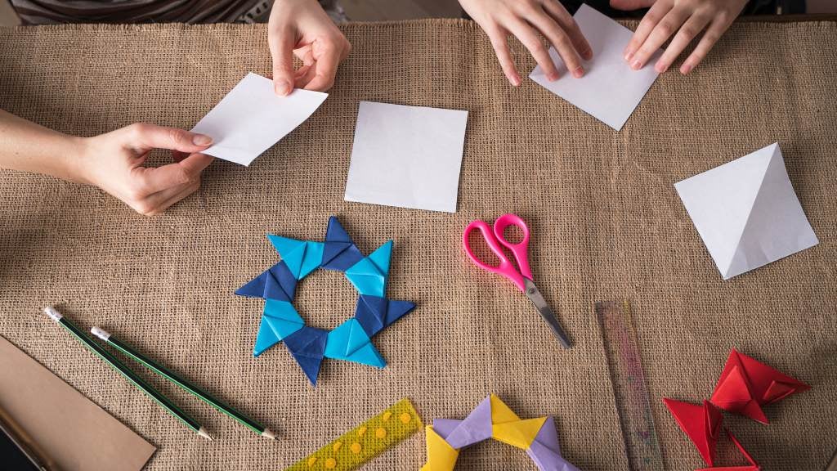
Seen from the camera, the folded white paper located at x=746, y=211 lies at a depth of 63.4 cm.
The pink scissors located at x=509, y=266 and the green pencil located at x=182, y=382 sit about 30.0 cm from each other.
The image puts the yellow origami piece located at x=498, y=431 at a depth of 58.3 cm.
